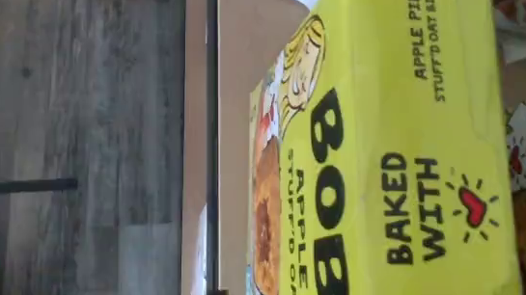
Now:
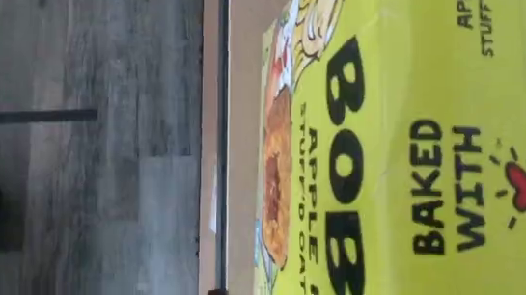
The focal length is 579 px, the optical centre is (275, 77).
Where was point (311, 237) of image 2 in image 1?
[301, 266]
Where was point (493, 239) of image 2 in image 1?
[452, 251]
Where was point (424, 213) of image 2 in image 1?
[395, 230]
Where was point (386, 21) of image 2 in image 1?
[358, 74]
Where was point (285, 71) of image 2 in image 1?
[272, 124]
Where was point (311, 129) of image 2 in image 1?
[298, 170]
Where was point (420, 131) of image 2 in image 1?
[389, 162]
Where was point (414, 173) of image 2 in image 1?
[386, 197]
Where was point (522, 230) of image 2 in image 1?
[475, 243]
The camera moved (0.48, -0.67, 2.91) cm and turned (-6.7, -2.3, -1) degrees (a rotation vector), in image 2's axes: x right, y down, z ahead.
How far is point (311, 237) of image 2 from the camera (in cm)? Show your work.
In image 1: (301, 266)
Lens distortion: small
Without the rotation = (301, 266) rotated by (6.7, 2.3, 1) degrees = (321, 194)
Parallax in y = 194 - 237 = -43 px
Pixels from centre = 194 - 77 = 117 px
Depth = (focal length * move down - pixels from centre * move ahead) / parallax = (579 * (-0.67) - 117 * 2.91) / (-43) = (-387.93 - 340.47) / (-43) = -728.4 / (-43) = 16.9 cm
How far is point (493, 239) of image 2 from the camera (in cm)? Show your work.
In image 1: (452, 251)
Lens distortion: small
Without the rotation = (452, 251) rotated by (6.7, 2.3, 1) degrees = (470, 184)
Parallax in y = 184 - 239 = -55 px
Pixels from centre = 184 - 77 = 107 px
Depth = (focal length * move down - pixels from centre * move ahead) / parallax = (579 * (-0.67) - 107 * 2.91) / (-55) = (-387.93 - 311.37) / (-55) = -699.3 / (-55) = 12.7 cm
